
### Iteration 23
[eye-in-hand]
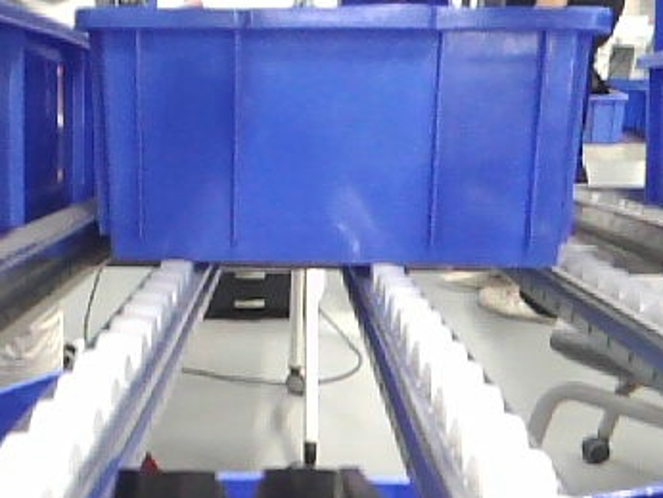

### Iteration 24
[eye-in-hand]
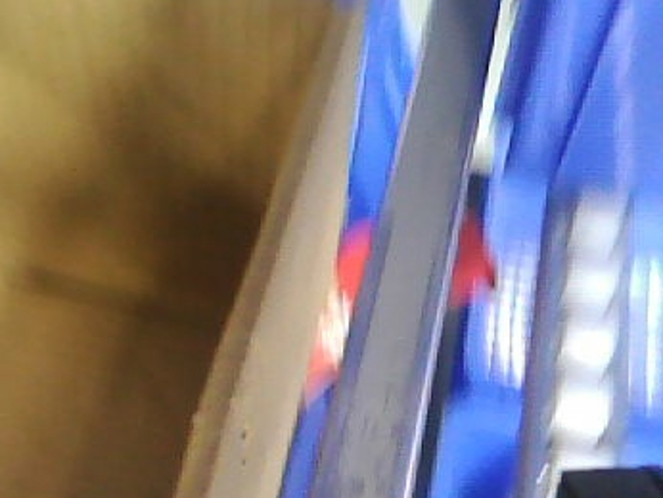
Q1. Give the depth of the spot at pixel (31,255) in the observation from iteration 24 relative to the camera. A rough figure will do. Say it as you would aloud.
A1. four hundred thirty-seven millimetres

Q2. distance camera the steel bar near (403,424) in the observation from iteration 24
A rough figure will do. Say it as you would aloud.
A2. three hundred ninety millimetres

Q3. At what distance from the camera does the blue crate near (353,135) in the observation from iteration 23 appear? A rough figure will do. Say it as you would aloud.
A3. six hundred forty-four millimetres

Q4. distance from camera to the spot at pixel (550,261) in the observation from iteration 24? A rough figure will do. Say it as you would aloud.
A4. five hundred twenty-eight millimetres

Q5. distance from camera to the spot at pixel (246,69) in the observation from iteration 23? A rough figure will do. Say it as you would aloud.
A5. six hundred seventeen millimetres

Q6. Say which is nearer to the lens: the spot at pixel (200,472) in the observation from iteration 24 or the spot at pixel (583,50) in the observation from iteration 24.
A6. the spot at pixel (200,472) in the observation from iteration 24

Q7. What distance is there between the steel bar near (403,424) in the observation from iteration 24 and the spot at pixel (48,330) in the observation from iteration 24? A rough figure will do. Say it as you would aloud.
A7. one hundred seventy-one millimetres

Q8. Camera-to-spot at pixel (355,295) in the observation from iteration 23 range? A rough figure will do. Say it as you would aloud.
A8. six hundred ninety millimetres

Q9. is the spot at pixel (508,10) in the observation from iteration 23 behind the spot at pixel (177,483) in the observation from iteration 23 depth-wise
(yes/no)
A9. yes

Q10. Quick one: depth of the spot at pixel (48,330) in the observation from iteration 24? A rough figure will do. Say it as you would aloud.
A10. four hundred thirty-six millimetres

